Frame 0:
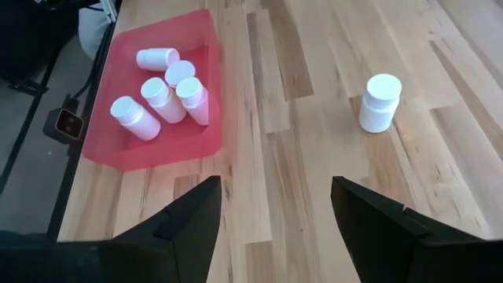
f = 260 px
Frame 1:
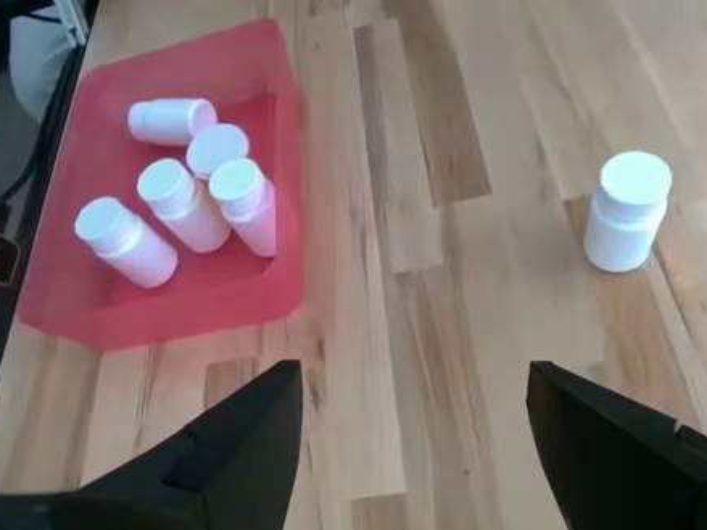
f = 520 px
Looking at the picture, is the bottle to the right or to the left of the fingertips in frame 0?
Left.
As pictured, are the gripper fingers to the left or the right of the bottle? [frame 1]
Right.
